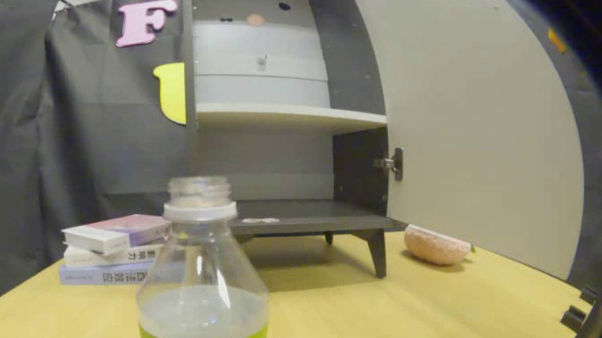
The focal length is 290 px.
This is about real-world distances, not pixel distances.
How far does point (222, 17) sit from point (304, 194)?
640 millimetres

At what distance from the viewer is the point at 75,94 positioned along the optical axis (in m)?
0.83

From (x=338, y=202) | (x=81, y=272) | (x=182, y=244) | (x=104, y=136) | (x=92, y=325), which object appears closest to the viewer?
(x=182, y=244)

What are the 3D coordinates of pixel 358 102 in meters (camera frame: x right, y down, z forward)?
(0.148, -0.181, 0.667)

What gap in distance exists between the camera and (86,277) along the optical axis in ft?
1.29

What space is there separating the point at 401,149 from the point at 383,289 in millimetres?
292

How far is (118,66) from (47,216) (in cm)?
77.9

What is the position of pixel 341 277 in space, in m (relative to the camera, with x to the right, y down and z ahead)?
(0.098, 0.244, 0.552)

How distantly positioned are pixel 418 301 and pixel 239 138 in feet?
1.86

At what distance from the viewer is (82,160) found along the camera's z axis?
0.83 meters

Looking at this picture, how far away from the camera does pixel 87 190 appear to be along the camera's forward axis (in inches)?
32.77

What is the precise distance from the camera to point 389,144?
535mm

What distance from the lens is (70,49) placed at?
87.7 cm

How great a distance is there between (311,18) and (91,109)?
2.937ft

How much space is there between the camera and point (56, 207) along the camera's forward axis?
0.77 m

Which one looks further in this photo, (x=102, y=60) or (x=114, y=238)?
(x=102, y=60)

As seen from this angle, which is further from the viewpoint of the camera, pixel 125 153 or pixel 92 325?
pixel 125 153

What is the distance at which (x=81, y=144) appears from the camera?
2.731 feet

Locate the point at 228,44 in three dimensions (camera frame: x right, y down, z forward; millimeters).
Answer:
(-171, -417, 743)

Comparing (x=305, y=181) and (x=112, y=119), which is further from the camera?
(x=112, y=119)

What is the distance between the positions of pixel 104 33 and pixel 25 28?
1.282 feet

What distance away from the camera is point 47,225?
73.6 cm

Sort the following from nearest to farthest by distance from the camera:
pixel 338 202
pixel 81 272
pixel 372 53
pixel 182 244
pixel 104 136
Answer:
pixel 182 244
pixel 81 272
pixel 372 53
pixel 338 202
pixel 104 136
